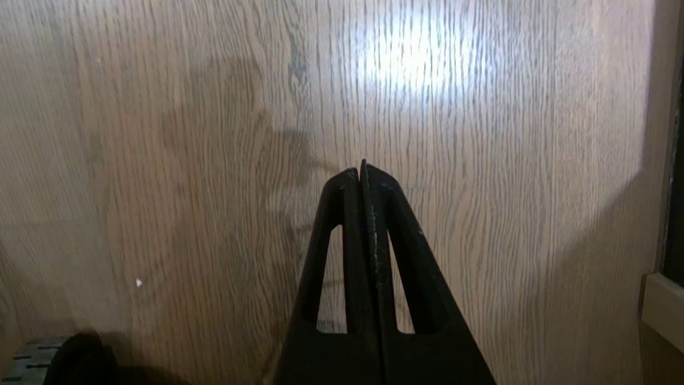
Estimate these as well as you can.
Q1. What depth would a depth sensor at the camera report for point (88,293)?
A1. 54.2 centimetres

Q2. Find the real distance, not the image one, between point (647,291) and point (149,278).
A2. 57.3 centimetres

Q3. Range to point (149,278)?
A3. 53.9 centimetres

